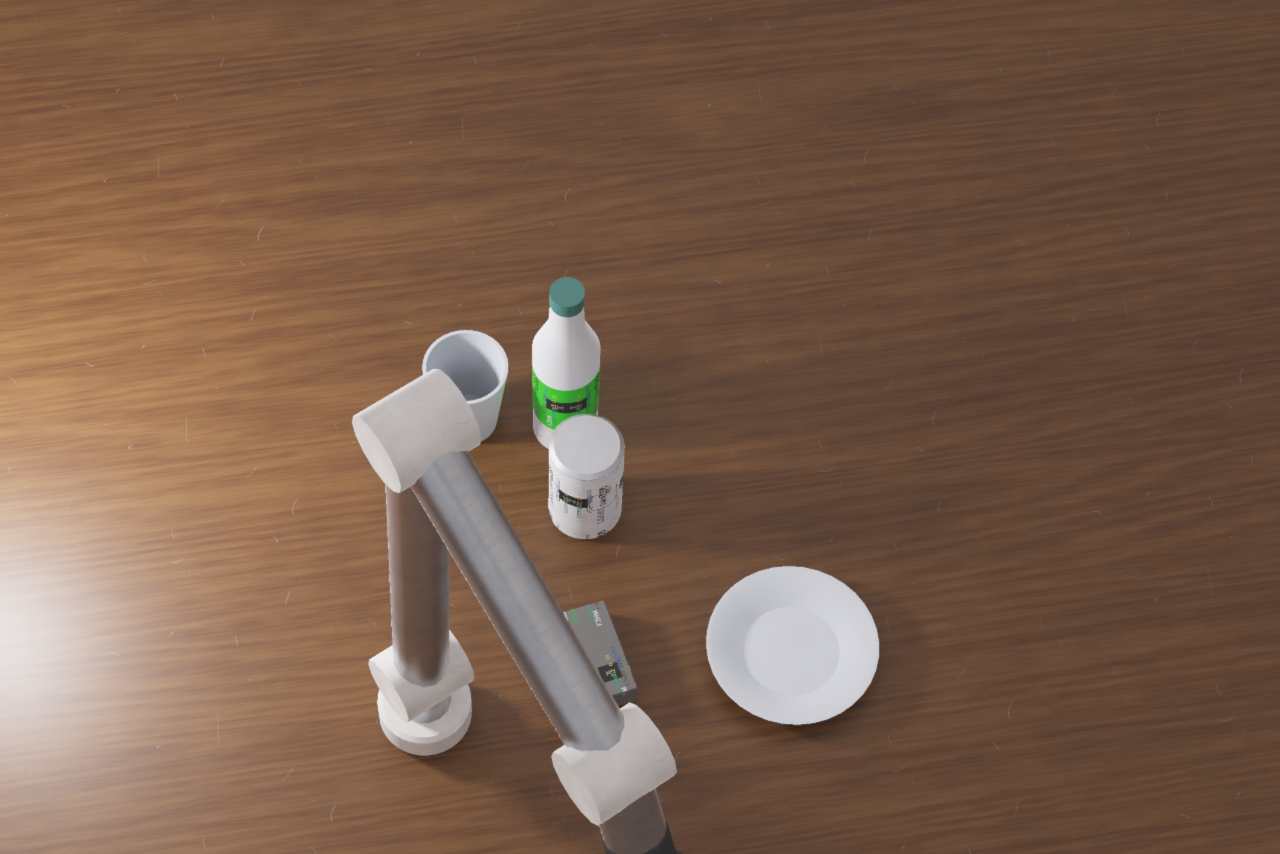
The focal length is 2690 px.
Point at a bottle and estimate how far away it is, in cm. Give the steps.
Position in the image: (564, 361)
Opposite edges: (532, 363), (599, 363)
Apparent span = 599 - 532 = 67 px
Actual span ≈ 5.9 cm
Depth = focal length · actual span / apparent span = 2690 · 5.9 / 67 = 236.9 cm
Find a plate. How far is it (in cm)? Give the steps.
Position in the image: (792, 645)
Opposite edges: (712, 613), (872, 677)
Apparent span = √((872 - 712)² + (677 - 613)²) = 172 px
Actual span ≈ 15.1 cm
Depth = focal length · actual span / apparent span = 2690 · 15.1 / 172 = 236.2 cm
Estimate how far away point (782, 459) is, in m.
2.474
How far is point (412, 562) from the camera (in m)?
1.997
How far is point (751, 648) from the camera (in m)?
2.376
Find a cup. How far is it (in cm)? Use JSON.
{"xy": [472, 372], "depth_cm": 246.5}
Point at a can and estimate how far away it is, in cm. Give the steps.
Position in the image: (586, 476)
Opposite edges: (549, 477), (622, 477)
Apparent span = 622 - 549 = 73 px
Actual span ≈ 6.4 cm
Depth = focal length · actual span / apparent span = 2690 · 6.4 / 73 = 235.8 cm
